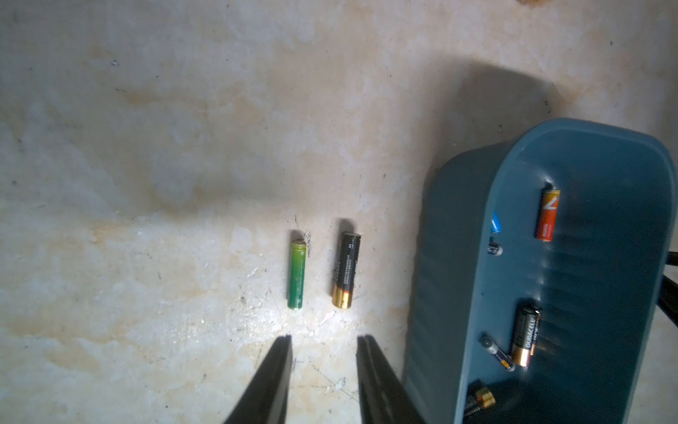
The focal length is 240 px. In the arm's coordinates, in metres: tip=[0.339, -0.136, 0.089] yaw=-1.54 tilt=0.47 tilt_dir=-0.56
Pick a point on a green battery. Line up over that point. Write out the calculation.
Green battery: pixel (297, 252)
Spot straight below the gripper: (303, 285)
Offset right in the image ~ -0.003 m
Offset up in the image ~ 0.021 m
Image right, in the arm's axes = (cos(yaw), sin(yaw)) = (cos(-1.54), sin(-1.54)) = (0.031, -1.000)
Image up, in the arm's axes = (-sin(yaw), cos(yaw)) = (1.000, 0.031)
Move = offset right * image right + offset up * image up = -0.003 * (0.031, -1.000) + 0.021 * (1.000, 0.031) = (0.021, 0.004) m
New position = tip + move = (0.339, -0.136) + (0.021, 0.004) = (0.360, -0.132) m
Distance to move = sqrt(0.021**2 + 0.004**2) = 0.021 m
Lined up to begin with (within 0.02 m)? 0.021 >= 0.02, so no
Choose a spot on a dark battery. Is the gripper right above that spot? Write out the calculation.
Dark battery: pixel (349, 246)
Spot straight below the gripper: (303, 285)
Offset right in the image ~ 0.031 m
Offset up in the image ~ 0.024 m
Image right, in the arm's axes = (cos(yaw), sin(yaw)) = (cos(-1.54), sin(-1.54)) = (0.031, -1.000)
Image up, in the arm's axes = (-sin(yaw), cos(yaw)) = (1.000, 0.031)
Move = offset right * image right + offset up * image up = 0.031 * (0.031, -1.000) + 0.024 * (1.000, 0.031) = (0.025, -0.030) m
New position = tip + move = (0.339, -0.136) + (0.025, -0.030) = (0.364, -0.166) m
Distance to move = sqrt(0.025**2 + (-0.030)**2) = 0.039 m
Lined up (within 0.02 m)? 0.039 >= 0.02, so no
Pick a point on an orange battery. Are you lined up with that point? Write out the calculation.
Orange battery: pixel (552, 195)
Spot straight below the gripper: (303, 285)
Offset right in the image ~ 0.217 m
Offset up in the image ~ 0.054 m
Image right, in the arm's axes = (cos(yaw), sin(yaw)) = (cos(-1.54), sin(-1.54)) = (0.031, -1.000)
Image up, in the arm's axes = (-sin(yaw), cos(yaw)) = (1.000, 0.031)
Move = offset right * image right + offset up * image up = 0.217 * (0.031, -1.000) + 0.054 * (1.000, 0.031) = (0.061, -0.215) m
New position = tip + move = (0.339, -0.136) + (0.061, -0.215) = (0.400, -0.351) m
Distance to move = sqrt(0.061**2 + (-0.215)**2) = 0.223 m
Lined up (within 0.02 m)? 0.223 >= 0.02, so no
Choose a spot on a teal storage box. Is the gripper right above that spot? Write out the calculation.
Teal storage box: pixel (589, 276)
Spot straight below the gripper: (303, 285)
Offset right in the image ~ 0.238 m
Offset up in the image ~ -0.008 m (as if seen from straight overhead; perspective puts the point's pixel above the landing spot)
Image right, in the arm's axes = (cos(yaw), sin(yaw)) = (cos(-1.54), sin(-1.54)) = (0.031, -1.000)
Image up, in the arm's axes = (-sin(yaw), cos(yaw)) = (1.000, 0.031)
Move = offset right * image right + offset up * image up = 0.238 * (0.031, -1.000) + (-0.008) * (1.000, 0.031) = (-0.001, -0.238) m
New position = tip + move = (0.339, -0.136) + (-0.001, -0.238) = (0.338, -0.374) m
Distance to move = sqrt((-0.001)**2 + (-0.238)**2) = 0.238 m
Lined up (within 0.02 m)? 0.238 >= 0.02, so no
